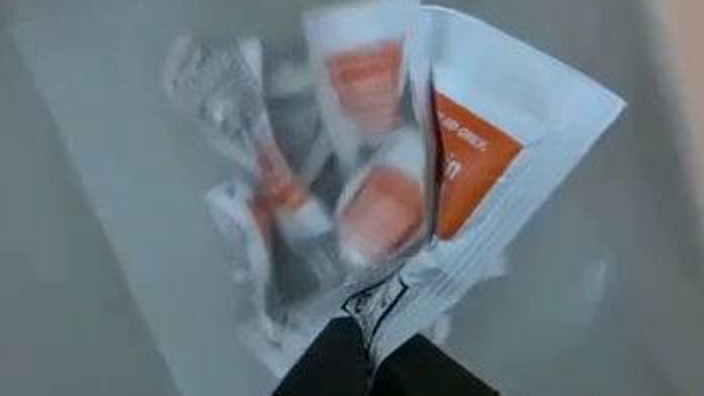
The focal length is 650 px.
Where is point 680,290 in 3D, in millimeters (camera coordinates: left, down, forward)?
(-76, 22, 156)

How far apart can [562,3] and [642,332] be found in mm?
79

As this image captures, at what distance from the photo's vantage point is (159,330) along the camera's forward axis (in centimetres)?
17.5

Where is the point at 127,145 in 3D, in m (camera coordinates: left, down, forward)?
(0.057, -0.013, 0.161)

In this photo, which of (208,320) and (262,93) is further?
(208,320)

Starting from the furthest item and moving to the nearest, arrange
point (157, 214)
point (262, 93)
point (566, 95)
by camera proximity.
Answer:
point (157, 214)
point (262, 93)
point (566, 95)

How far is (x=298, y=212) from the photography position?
14.2 cm

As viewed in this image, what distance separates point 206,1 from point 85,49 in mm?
34

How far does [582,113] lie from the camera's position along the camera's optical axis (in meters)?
0.105

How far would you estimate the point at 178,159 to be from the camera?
0.161m

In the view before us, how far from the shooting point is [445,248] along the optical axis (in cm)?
10.4

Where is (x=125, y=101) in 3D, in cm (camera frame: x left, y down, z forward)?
(5.7, -2.4, 15.9)

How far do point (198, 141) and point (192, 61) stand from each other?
0.064 feet

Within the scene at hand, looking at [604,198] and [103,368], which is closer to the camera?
[604,198]

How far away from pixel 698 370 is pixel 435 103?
0.102 meters

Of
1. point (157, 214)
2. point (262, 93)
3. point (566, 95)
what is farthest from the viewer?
point (157, 214)

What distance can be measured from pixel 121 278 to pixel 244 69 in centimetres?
6.8

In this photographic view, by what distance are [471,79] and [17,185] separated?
0.411 ft

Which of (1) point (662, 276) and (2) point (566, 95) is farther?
(1) point (662, 276)

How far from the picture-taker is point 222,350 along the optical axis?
6.82 inches

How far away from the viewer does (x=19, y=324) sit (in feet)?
0.589

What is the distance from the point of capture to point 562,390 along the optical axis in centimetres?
16.6

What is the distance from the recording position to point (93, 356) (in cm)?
17.9
